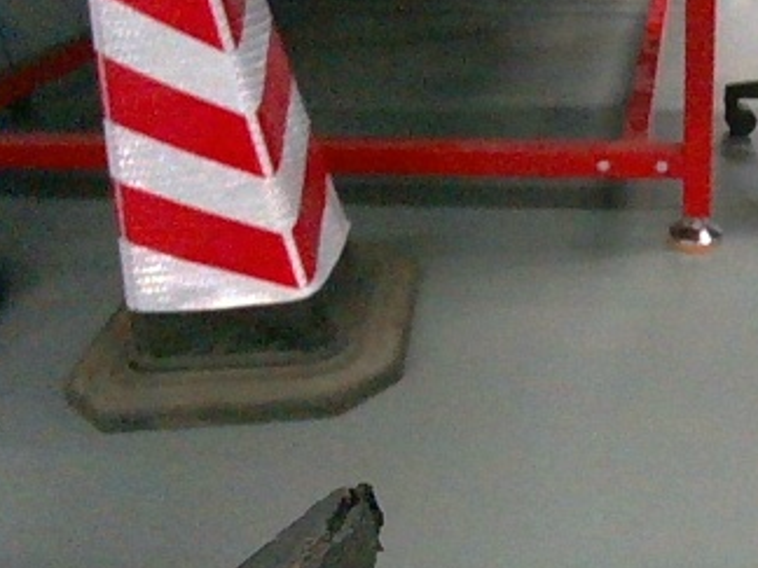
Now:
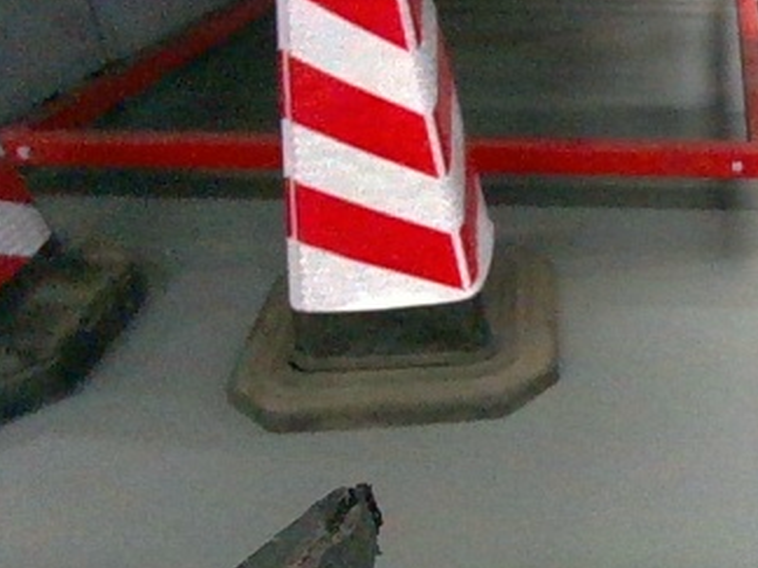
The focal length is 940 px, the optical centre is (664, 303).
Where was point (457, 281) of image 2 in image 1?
[291, 281]
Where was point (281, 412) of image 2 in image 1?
[113, 412]
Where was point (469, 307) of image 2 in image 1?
[307, 306]
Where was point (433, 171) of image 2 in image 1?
[260, 171]
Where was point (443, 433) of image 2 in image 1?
[274, 432]
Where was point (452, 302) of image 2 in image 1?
[288, 302]
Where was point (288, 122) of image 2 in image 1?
[109, 123]
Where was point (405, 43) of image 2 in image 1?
[221, 43]
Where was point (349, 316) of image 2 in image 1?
[184, 316]
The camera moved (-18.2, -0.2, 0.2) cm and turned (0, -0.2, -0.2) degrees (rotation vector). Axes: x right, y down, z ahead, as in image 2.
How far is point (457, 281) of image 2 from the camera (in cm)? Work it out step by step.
In image 1: (291, 281)
Lens distortion: small
Corrected for the turn = (291, 281) rotated by (0, 0.2, 0.2) degrees = (295, 280)
Shift in x = 295 - 457 = -162 px
Pixels from centre = 295 - 664 = -369 px
Depth = (focal length × move right - pixels from centre × move ahead) / shift = (940 × (-18.2) - (-369) × 0.2) / (-162) = (-17108 - (-73.8)) / (-162) = -17034.2 / (-162) = 105.1 cm
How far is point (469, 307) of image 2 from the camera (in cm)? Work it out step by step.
In image 1: (307, 306)
Lens distortion: small
Corrected for the turn = (307, 306) rotated by (0, 0.2, 0.2) degrees = (311, 305)
Shift in x = 311 - 469 = -158 px
Pixels from centre = 311 - 664 = -353 px
Depth = (focal length × move right - pixels from centre × move ahead) / shift = (940 × (-18.2) - (-353) × 0.2) / (-158) = (-17108 - (-70.6)) / (-158) = -17037.4 / (-158) = 107.8 cm
